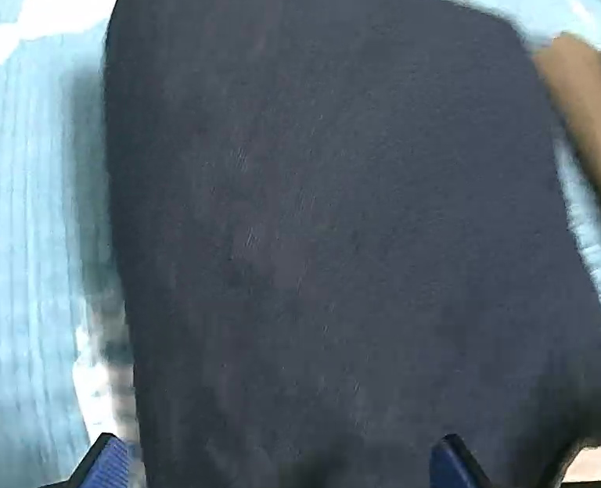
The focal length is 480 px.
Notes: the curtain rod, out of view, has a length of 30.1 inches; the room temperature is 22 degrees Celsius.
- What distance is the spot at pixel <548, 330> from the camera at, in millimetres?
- About 226 millimetres.
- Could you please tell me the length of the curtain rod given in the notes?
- The curtain rod's length is given as 30.1 inches.
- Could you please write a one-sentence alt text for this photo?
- A dark, soft-looking piece of material lies on light blue and white fabric, seen from above by a gripper's camera.
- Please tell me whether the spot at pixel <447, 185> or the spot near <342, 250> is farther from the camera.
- The spot at pixel <447, 185> is the farther one.
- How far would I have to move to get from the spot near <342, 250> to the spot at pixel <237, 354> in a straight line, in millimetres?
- It's about 57 millimetres.
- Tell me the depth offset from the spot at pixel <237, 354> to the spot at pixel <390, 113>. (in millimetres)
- The gap is 59 millimetres.
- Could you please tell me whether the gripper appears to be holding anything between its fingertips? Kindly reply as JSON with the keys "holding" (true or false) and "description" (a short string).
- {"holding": false, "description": "The two fingertips at the bottom edge are wide apart, with nothing visibly gripped between them."}
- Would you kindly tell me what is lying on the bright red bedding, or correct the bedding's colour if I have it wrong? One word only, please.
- Blue
